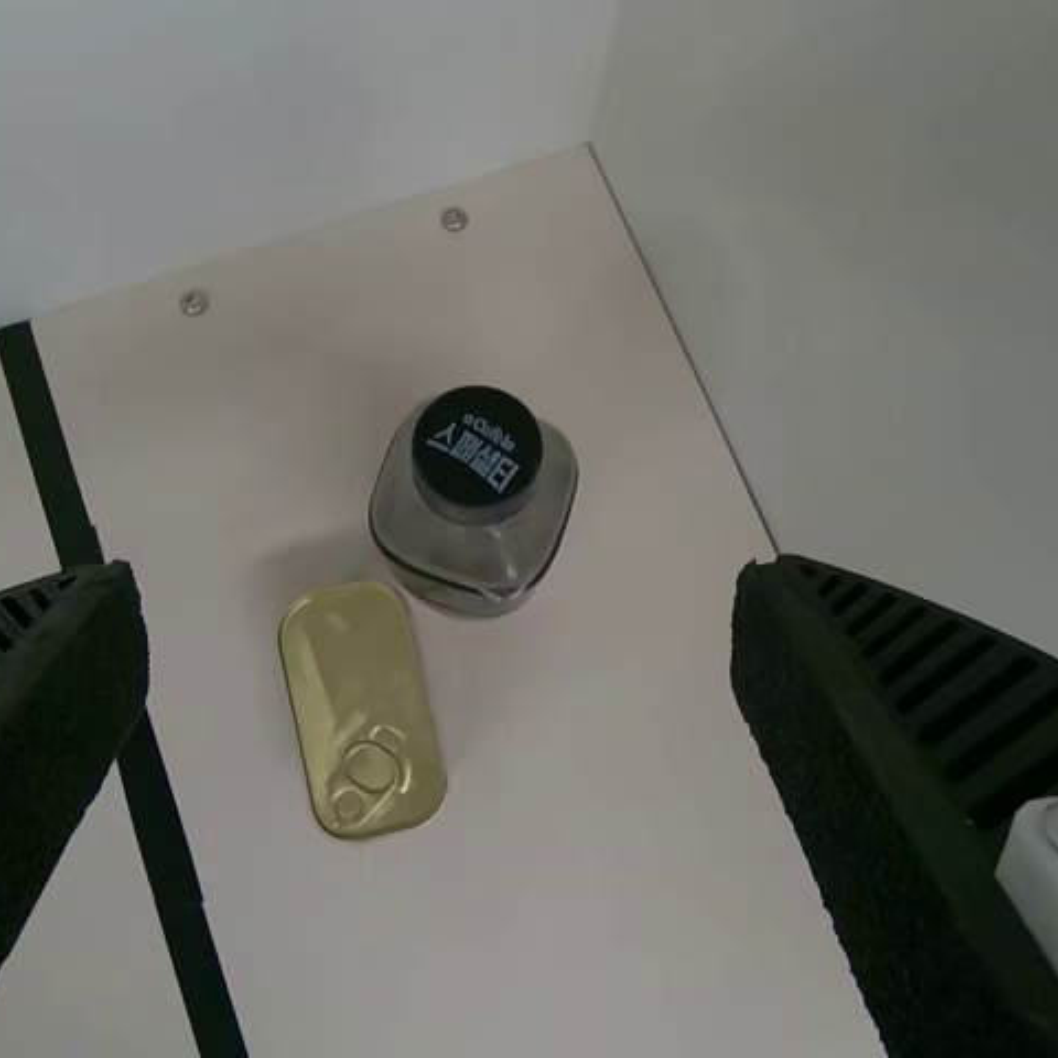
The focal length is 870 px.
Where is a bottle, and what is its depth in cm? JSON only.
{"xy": [479, 479], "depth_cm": 25.1}
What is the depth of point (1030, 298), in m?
0.228
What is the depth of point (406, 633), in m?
0.354
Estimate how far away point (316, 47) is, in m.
0.344
